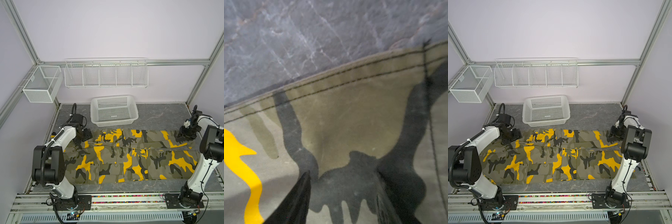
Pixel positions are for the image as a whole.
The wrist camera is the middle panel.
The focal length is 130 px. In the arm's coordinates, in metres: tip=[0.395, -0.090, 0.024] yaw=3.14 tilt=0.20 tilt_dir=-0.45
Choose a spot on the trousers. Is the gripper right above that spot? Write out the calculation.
Trousers: pixel (354, 116)
Where the gripper would land: (341, 169)
Offset right in the picture ≈ 0.009 m
Offset up in the picture ≈ 0.045 m
Picture right, in the arm's axes = (cos(yaw), sin(yaw)) = (cos(3.14), sin(3.14)) = (-1.000, 0.002)
Picture up, in the arm's axes = (-sin(yaw), cos(yaw)) = (-0.002, -1.000)
Move = offset right · picture right + offset up · picture up = 0.009 · (-1.000, 0.002) + 0.045 · (-0.002, -1.000) = (-0.009, -0.045) m
Goal = tip + move = (0.395, -0.090) + (-0.009, -0.045) = (0.386, -0.135) m
Distance to move = √((-0.009)² + (-0.045)²) = 0.046 m
Lined up (within 0.02 m)? 0.046 ≥ 0.02, so no
